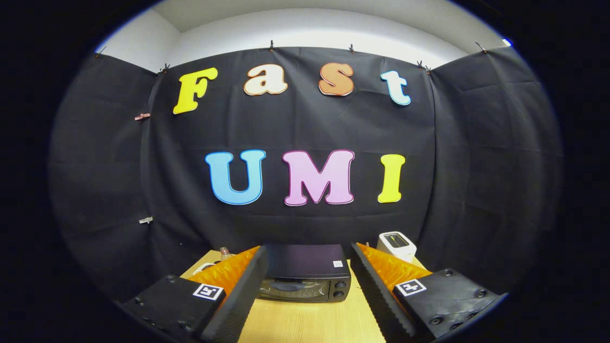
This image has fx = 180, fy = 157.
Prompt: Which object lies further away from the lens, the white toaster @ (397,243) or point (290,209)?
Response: point (290,209)

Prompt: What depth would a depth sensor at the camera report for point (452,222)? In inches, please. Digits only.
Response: 30.5

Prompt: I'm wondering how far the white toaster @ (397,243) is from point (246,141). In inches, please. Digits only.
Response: 37.7

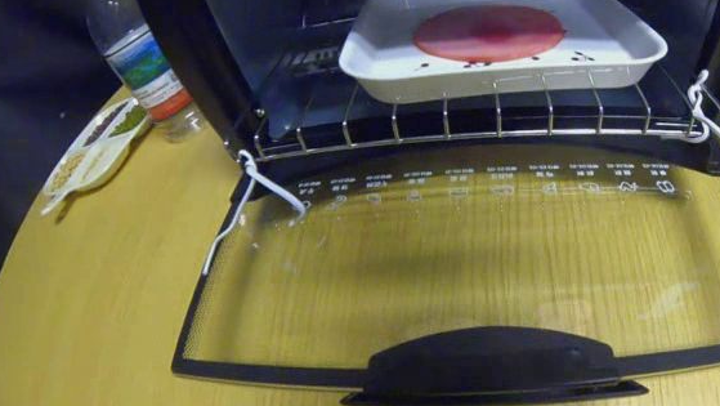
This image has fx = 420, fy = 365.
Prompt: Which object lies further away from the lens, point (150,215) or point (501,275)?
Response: point (150,215)

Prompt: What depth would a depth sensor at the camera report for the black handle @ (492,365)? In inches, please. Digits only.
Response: 5.8

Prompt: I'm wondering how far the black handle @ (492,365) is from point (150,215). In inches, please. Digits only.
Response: 10.9

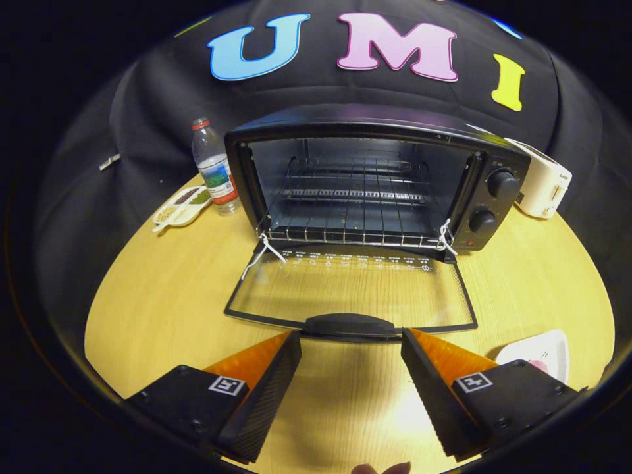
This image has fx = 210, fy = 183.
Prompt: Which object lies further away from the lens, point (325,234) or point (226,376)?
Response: point (325,234)

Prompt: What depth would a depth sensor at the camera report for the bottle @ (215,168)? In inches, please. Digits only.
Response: 13.0

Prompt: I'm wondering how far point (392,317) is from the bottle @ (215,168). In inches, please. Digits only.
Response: 15.0

